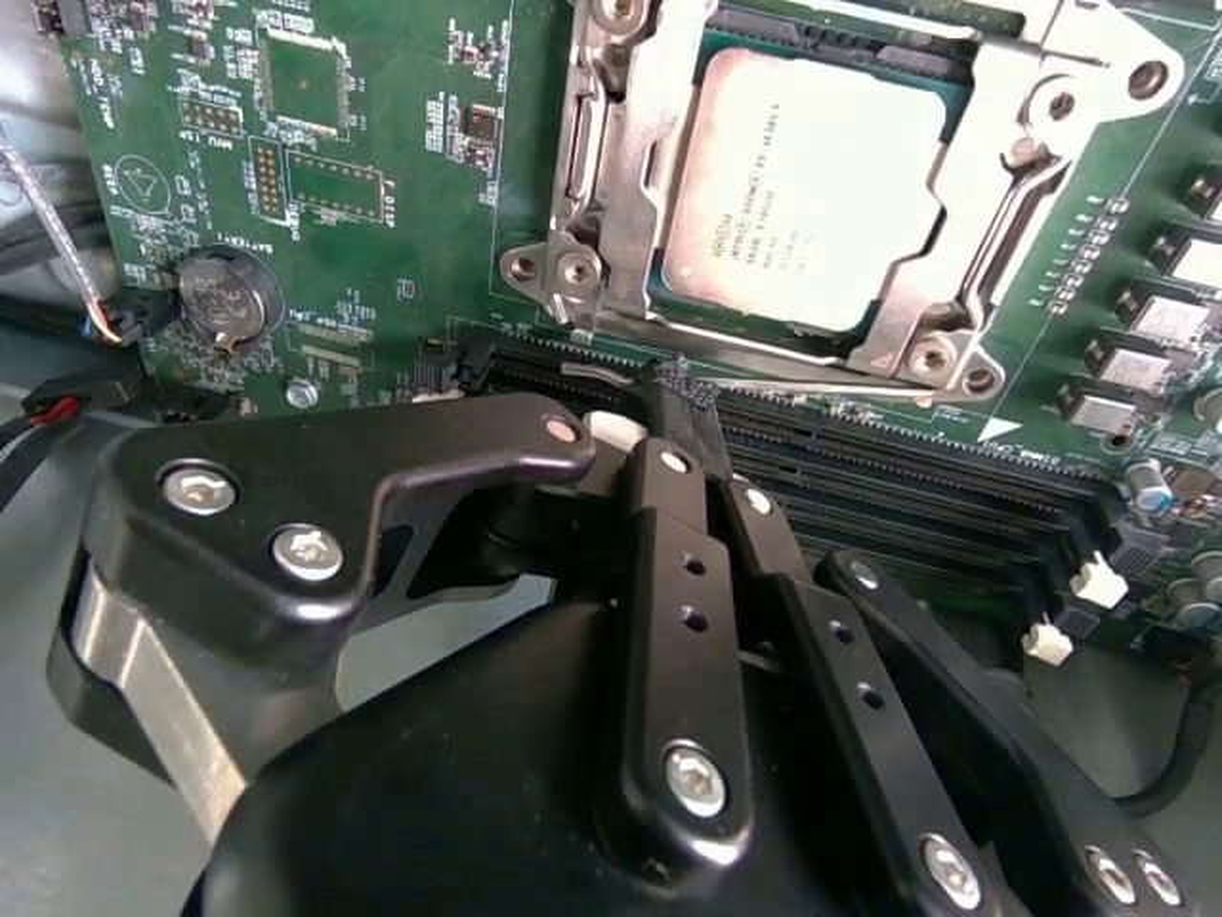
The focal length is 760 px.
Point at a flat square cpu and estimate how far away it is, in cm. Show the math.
Location: (821, 182)
Endpoints: (781, 320), (839, 68)
Apparent span = √((839 - 781)² + (320 - 68)²) = 259 px
Actual span ≈ 4.3 cm
Distance from the camera = focal length · actual span / apparent span = 760 · 4.3 / 259 = 12.6 cm
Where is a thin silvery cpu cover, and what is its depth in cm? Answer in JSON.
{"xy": [596, 172], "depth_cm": 13.5}
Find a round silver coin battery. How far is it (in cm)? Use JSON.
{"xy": [220, 295], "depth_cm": 16.6}
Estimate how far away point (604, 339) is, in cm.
15.9
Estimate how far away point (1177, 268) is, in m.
0.124
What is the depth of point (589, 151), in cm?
13.1
